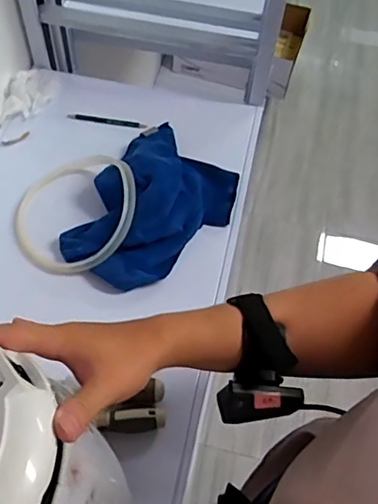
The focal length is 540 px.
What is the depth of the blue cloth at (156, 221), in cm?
76.6
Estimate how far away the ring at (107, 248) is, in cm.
76.8
